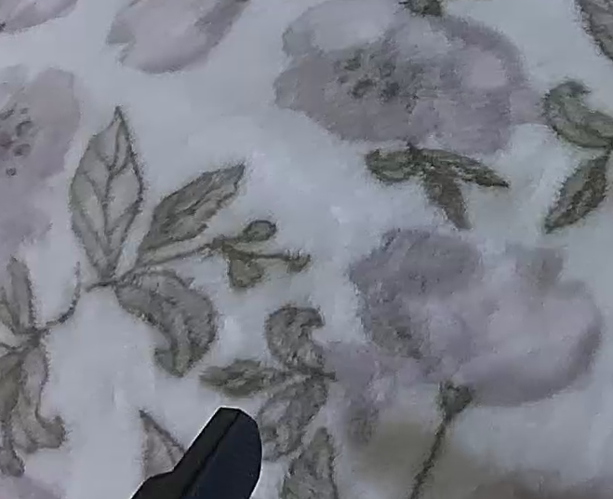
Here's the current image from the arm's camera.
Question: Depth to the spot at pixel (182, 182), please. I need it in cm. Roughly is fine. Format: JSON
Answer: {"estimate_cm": 16}

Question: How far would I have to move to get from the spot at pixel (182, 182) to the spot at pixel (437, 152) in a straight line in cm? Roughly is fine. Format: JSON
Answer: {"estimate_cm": 7}

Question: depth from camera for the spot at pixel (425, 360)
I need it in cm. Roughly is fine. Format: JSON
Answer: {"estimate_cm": 14}

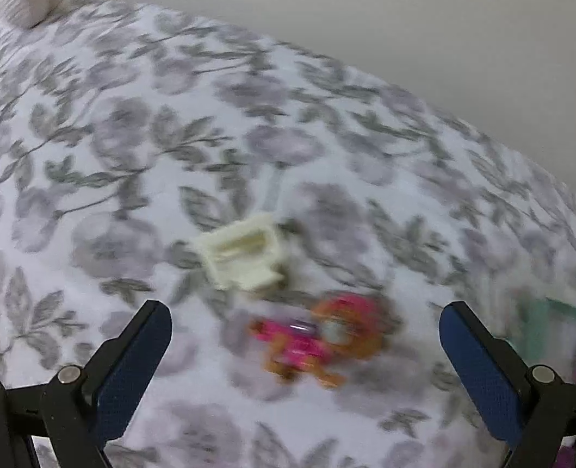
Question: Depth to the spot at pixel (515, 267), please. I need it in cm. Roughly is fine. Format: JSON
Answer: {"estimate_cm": 27}

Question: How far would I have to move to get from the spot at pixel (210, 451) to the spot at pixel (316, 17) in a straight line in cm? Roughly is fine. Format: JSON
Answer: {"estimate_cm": 44}

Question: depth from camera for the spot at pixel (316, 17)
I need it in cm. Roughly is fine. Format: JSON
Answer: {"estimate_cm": 34}

